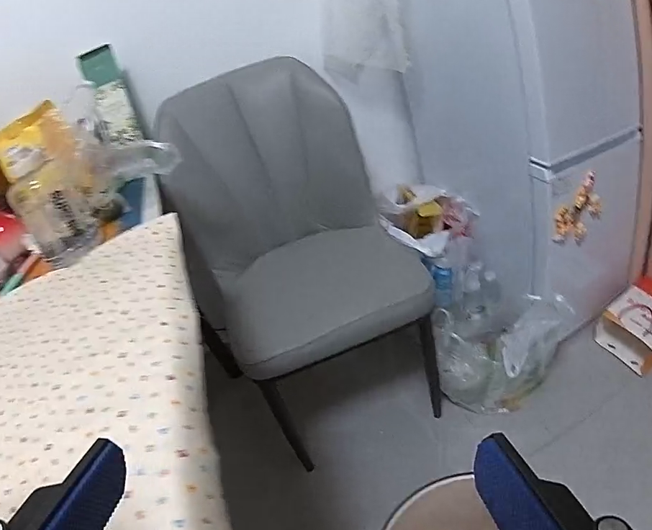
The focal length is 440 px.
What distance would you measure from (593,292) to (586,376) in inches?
9.50

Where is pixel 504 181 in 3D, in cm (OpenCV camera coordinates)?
(43.6, -21.1, 100.7)

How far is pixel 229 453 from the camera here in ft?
3.820

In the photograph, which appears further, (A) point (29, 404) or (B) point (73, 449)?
(A) point (29, 404)

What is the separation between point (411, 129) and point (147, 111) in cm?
77.2

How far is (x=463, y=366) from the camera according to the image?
102.3cm

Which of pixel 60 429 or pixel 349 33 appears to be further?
pixel 349 33

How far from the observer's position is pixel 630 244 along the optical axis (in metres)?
1.098

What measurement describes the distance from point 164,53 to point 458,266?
0.943 metres

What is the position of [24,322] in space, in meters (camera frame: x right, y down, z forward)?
(-0.459, 0.077, 0.558)

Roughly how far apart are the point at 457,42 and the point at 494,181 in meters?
0.356

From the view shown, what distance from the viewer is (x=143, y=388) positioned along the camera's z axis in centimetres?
36.7

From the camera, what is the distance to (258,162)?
107.7cm

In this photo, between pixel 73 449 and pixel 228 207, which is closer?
pixel 73 449

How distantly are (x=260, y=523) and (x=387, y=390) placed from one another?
0.513 metres

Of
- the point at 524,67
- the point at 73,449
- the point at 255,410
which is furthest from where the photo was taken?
the point at 255,410

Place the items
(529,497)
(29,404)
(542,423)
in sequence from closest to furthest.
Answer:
1. (529,497)
2. (29,404)
3. (542,423)

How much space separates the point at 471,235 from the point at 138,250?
0.909 meters

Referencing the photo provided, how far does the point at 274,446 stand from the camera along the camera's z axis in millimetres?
1149

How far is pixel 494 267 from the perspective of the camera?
1.206 metres

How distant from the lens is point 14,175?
0.593 metres

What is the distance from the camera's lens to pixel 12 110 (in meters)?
0.894

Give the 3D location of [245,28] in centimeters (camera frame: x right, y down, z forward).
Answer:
(-20.1, -63.0, 103.6)
